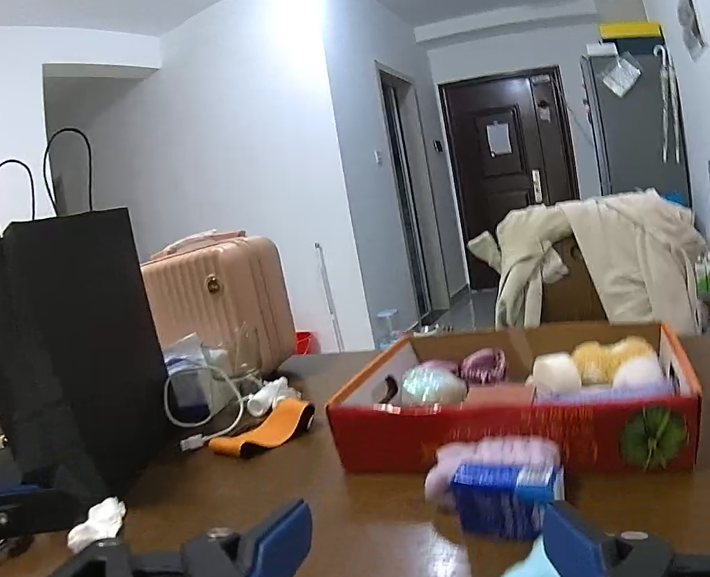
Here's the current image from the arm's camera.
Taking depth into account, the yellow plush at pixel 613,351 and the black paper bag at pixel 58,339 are 0.59 m apart.
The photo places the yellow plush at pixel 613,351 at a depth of 0.49 m.
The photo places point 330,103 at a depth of 2.94 m.
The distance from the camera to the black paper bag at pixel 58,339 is 0.49 m.
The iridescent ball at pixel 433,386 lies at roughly 0.52 m from the camera.
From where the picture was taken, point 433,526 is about 0.36 m away.
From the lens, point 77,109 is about 3.85 m away.
